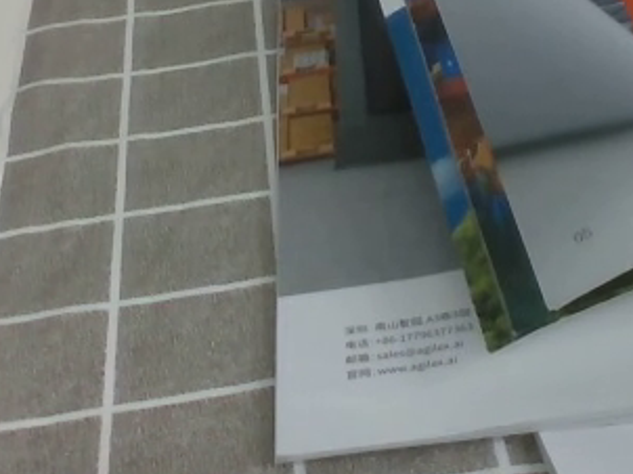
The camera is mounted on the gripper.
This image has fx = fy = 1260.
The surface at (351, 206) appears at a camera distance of 37.3 cm.
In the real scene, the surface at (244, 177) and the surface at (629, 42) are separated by 12.7 cm, point to point.
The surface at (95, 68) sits 45.5 cm from the camera.
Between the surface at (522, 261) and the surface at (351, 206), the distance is 7.0 cm.
